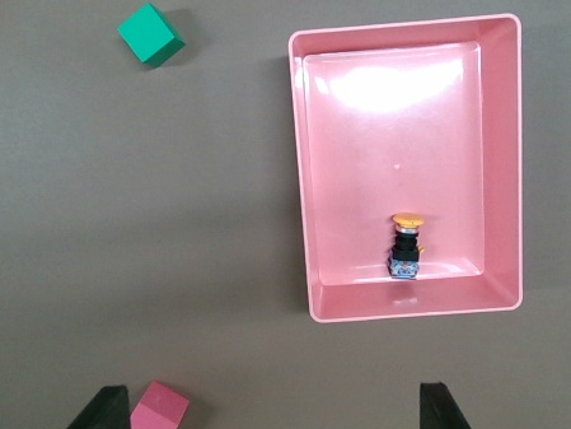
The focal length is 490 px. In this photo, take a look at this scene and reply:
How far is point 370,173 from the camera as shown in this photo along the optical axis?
0.63 meters

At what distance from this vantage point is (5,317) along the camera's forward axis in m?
0.71

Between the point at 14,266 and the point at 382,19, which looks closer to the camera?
the point at 382,19

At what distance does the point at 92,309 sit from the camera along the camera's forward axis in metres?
0.69

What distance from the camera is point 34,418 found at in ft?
2.41

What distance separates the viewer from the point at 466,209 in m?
0.63

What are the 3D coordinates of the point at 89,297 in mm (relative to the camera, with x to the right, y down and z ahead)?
(-270, 114, 691)

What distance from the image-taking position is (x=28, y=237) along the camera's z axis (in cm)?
68.2

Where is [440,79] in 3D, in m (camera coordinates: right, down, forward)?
(0.193, -0.167, 0.600)

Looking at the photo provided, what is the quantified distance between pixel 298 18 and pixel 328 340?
1.386ft

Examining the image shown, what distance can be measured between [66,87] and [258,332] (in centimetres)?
40.9

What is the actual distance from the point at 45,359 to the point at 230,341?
10.63 inches

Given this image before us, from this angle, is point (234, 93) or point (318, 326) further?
point (318, 326)

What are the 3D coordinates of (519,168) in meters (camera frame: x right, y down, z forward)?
(0.254, -0.050, 0.520)

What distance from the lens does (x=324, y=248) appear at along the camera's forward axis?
0.65 meters

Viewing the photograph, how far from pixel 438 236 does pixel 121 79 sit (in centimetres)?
45.5

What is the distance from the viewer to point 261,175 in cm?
64.1

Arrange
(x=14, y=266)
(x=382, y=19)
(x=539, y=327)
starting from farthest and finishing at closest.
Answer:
1. (x=14, y=266)
2. (x=539, y=327)
3. (x=382, y=19)

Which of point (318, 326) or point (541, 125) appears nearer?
point (541, 125)

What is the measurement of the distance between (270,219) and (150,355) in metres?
0.26

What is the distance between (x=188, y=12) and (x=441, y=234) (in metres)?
0.43

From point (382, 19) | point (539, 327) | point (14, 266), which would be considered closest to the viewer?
point (382, 19)

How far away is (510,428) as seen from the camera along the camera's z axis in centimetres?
67.9
